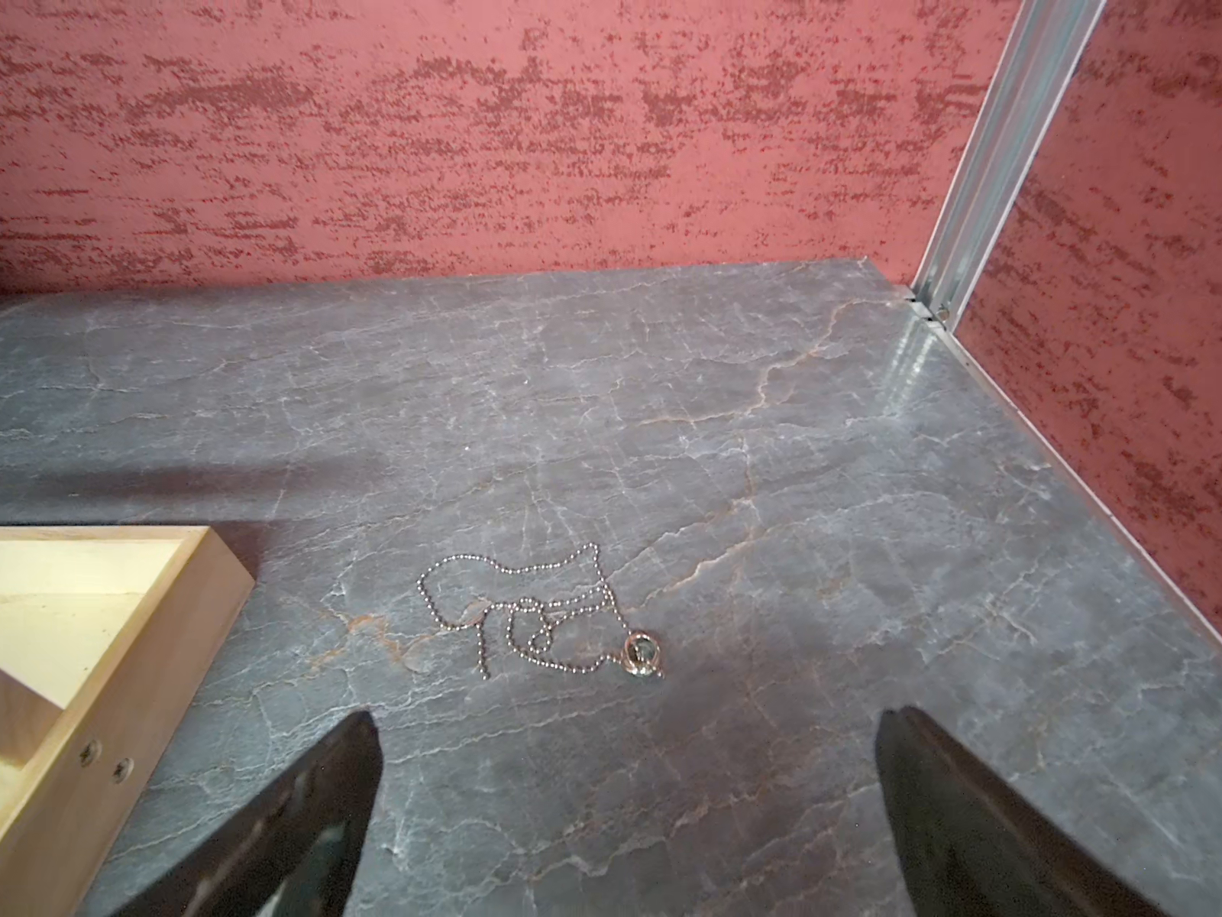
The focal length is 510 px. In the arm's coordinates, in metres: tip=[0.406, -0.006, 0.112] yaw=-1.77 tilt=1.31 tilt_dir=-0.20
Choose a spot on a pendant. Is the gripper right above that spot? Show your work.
Pendant: at (641, 647)
Where the gripper would land: (637, 878)
Gap right in the image ≈ 0.001 m
Gap up in the image ≈ 0.071 m
Image right, in the arm's axes = (cos(yaw), sin(yaw)) = (cos(-1.77), sin(-1.77)) = (-0.198, -0.980)
Image up, in the arm's axes = (-sin(yaw), cos(yaw)) = (0.980, -0.198)
Move = gap right × image right + gap up × image up = 0.001 × (-0.198, -0.980) + 0.071 × (0.980, -0.198) = (0.069, -0.015) m
Target = tip + move = (0.406, -0.006) + (0.069, -0.015) = (0.475, -0.021) m
Length of the move = √(0.069² + (-0.015)²) = 0.071 m
Lined up (within 0.02 m)? 0.071 ≥ 0.02, so no
